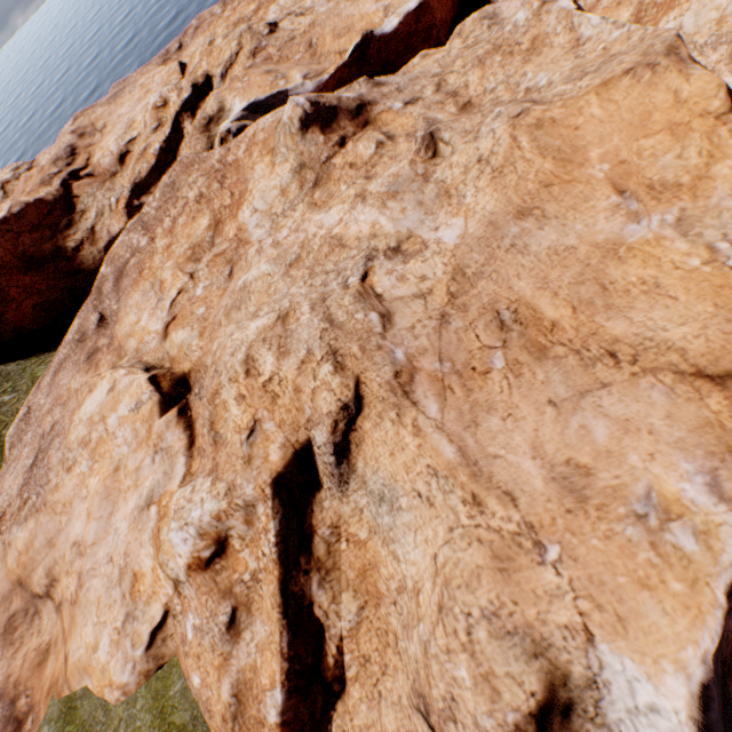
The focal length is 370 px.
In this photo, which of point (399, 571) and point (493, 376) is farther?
point (493, 376)

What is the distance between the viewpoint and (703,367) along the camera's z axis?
33.0 feet

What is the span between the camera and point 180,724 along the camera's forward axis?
12.4 metres

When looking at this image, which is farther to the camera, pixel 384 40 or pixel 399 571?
pixel 384 40

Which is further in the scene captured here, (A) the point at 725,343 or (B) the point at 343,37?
(B) the point at 343,37

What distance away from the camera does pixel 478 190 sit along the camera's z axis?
15.5 meters

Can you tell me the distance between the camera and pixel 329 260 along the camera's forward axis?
1803 centimetres

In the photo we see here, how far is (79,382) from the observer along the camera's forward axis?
72.1ft

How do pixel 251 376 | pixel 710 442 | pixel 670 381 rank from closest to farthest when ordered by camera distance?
pixel 710 442
pixel 670 381
pixel 251 376

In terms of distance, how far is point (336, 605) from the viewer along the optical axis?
12.3 metres

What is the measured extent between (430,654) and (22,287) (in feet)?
133

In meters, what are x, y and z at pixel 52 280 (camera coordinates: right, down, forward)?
(-27.61, -7.49, 32.19)

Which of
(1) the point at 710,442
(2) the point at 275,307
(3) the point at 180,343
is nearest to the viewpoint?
(1) the point at 710,442

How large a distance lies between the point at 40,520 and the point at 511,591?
21450mm

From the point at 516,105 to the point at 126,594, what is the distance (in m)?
26.2

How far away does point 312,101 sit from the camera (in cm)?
2233

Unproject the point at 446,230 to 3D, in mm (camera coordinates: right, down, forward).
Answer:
(3439, -5780, 15609)

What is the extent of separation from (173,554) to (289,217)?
18372 millimetres

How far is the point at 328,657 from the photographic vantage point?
11.9 meters

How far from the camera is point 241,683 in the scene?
11.9 m

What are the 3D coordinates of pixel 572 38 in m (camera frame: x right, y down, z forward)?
(10.31, -16.37, 18.28)

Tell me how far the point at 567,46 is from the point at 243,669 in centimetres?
3007

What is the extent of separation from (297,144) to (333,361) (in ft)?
54.8
